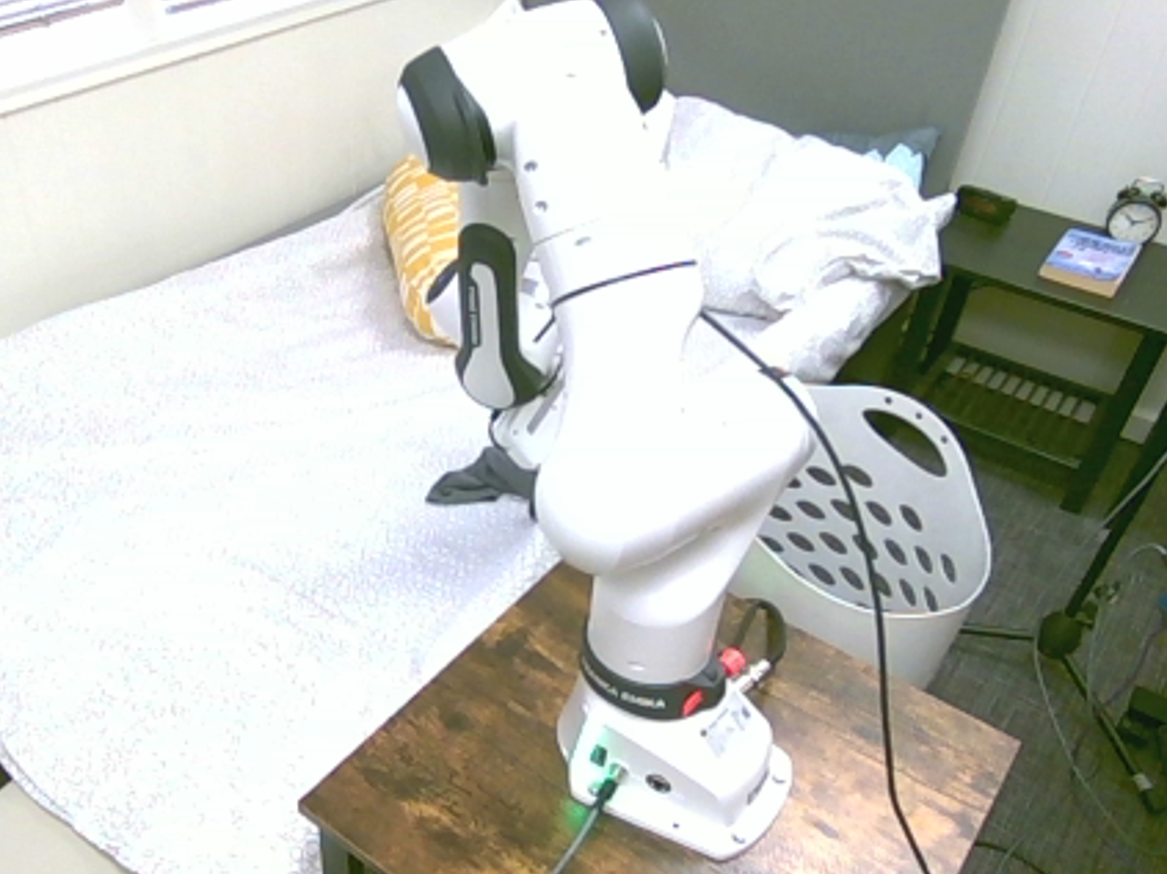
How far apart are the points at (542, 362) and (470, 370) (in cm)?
8.0
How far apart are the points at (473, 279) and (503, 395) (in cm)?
15.2
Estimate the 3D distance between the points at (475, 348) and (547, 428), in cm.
24.3
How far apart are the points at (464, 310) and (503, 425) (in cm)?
25.2
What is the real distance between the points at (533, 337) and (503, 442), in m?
0.19
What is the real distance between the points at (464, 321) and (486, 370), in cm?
6.5
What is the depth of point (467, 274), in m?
1.08
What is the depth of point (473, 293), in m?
1.09
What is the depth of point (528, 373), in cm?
117.3
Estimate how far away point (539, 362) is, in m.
1.19
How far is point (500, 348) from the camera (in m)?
1.13
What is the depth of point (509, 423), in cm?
133.6
